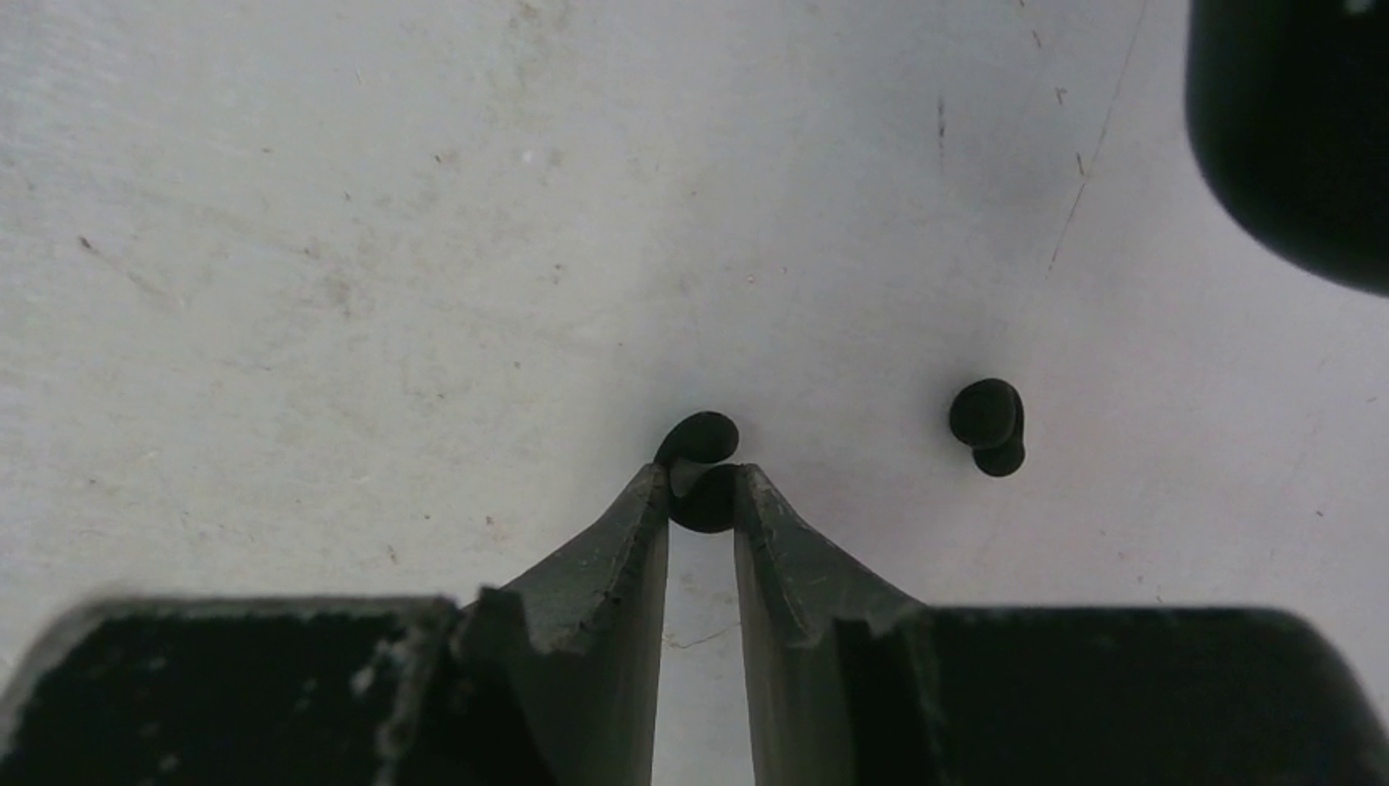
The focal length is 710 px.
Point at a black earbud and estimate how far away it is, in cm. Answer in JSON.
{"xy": [986, 410], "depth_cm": 18.2}
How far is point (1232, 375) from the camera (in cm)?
23.1
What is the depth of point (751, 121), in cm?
14.8
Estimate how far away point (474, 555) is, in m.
0.148
